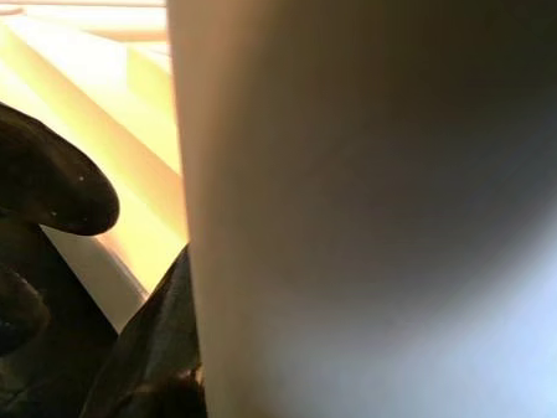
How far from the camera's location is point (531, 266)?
51 millimetres

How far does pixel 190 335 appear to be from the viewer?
2.65 inches

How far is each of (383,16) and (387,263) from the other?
25mm

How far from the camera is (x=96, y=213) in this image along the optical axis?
142mm

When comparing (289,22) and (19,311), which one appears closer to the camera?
(289,22)

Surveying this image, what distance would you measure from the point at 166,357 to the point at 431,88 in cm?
4.6

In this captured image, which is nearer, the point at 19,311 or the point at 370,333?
the point at 370,333

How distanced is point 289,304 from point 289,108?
22 millimetres

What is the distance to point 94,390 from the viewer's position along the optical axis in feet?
0.22

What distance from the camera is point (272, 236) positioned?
0.06m

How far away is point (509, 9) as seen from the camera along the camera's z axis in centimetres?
4.1

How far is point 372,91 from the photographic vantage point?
0.05 meters

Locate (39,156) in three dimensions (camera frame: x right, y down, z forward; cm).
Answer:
(-6.6, -1.4, 14.0)

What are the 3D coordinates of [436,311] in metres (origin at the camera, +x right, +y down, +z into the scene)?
(0.017, 0.011, 0.055)

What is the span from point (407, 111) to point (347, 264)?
0.058ft

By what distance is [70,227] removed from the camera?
0.466 feet

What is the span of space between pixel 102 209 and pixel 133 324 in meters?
0.08

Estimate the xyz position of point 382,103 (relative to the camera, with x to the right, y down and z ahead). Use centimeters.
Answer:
(1.0, -1.0, 4.6)

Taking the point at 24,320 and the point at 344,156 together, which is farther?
the point at 24,320

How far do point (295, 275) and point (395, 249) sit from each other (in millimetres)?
11

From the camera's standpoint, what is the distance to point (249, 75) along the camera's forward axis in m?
0.05
